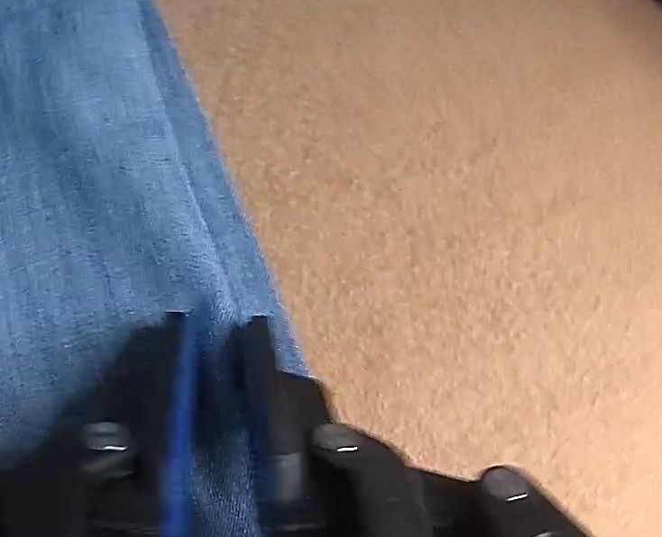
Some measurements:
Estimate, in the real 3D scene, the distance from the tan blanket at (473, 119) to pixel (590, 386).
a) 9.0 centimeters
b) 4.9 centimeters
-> a
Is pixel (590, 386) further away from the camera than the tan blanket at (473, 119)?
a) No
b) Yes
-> a
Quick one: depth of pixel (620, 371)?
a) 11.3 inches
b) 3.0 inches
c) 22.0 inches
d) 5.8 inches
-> d
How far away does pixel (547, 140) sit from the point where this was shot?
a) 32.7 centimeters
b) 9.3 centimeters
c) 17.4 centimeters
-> c
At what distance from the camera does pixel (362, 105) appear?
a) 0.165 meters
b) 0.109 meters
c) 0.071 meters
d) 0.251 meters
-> a
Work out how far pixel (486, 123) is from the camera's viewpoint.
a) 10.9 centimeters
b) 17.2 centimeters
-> b
